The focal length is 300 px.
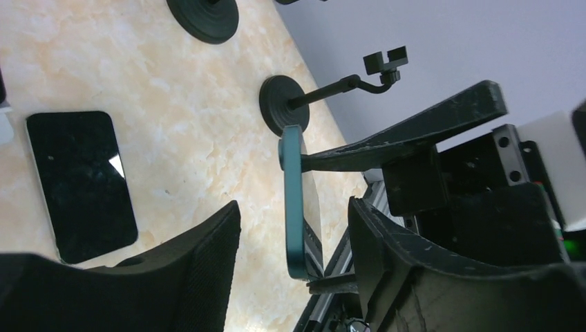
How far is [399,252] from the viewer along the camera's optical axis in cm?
8.2

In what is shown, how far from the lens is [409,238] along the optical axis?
3.66 inches

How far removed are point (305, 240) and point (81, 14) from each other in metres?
0.362

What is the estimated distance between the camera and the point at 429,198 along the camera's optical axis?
199mm

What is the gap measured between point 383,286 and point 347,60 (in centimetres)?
59.7

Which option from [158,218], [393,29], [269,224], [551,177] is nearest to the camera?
[551,177]

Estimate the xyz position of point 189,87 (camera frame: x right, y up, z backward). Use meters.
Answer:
(-0.146, 0.106, -0.403)

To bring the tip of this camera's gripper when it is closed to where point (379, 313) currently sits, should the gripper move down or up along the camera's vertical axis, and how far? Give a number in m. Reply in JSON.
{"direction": "down", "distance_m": 0.029}

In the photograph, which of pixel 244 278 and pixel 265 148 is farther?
pixel 265 148

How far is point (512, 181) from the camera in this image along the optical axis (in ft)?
0.548

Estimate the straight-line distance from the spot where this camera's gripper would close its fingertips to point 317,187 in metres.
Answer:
0.431

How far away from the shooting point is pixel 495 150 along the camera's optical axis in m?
0.180

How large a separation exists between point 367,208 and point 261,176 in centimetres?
35.9

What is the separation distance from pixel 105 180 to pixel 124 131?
60 mm

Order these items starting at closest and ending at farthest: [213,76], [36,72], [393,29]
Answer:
[36,72]
[213,76]
[393,29]

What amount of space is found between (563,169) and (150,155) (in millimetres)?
371

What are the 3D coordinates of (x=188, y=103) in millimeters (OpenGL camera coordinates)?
(-146, 84, -399)

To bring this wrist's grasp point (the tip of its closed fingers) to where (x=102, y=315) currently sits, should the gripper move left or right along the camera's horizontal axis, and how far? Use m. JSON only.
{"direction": "left", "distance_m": 0.029}

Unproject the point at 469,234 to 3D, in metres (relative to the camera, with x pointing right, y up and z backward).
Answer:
(0.101, -0.041, -0.175)

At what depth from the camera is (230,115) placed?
447 mm

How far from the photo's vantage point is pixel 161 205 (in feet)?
1.160

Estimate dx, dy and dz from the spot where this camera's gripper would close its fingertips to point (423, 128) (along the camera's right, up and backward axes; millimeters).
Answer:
(75, 42, -28)

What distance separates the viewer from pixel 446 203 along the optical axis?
7.43 inches

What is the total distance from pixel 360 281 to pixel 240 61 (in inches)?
16.89

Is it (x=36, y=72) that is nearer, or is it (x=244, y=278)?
(x=36, y=72)

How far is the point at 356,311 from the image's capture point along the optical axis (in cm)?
55.8

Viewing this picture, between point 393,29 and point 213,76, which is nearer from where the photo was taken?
point 213,76
